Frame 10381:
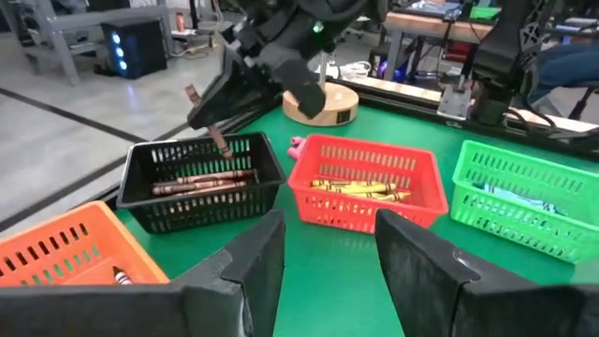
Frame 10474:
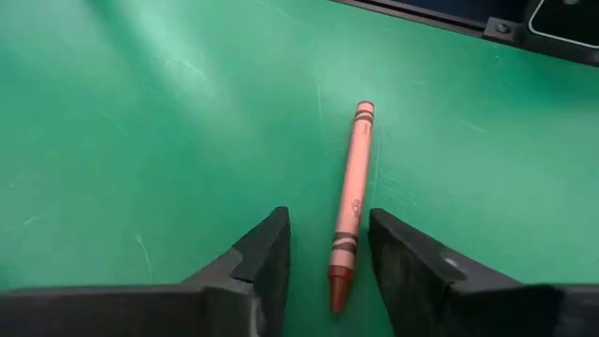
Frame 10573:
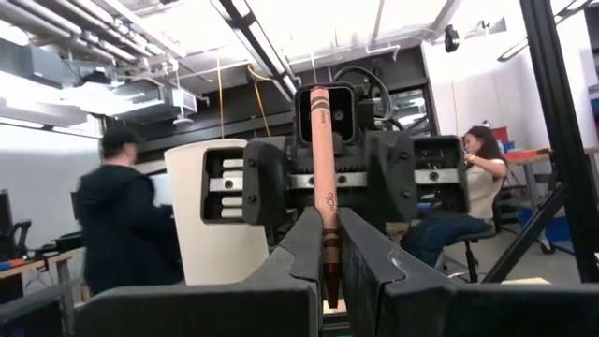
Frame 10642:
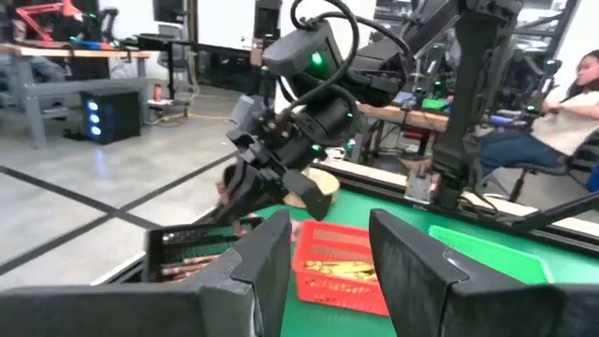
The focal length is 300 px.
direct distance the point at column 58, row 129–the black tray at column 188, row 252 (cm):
312.2
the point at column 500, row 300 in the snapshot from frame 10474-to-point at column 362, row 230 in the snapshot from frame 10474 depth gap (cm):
7.1
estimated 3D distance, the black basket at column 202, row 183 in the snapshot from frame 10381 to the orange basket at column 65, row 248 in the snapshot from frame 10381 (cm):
14.2
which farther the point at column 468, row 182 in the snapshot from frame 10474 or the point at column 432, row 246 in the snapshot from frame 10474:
point at column 468, row 182 in the snapshot from frame 10474
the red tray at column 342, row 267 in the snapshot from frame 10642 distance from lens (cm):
42.3
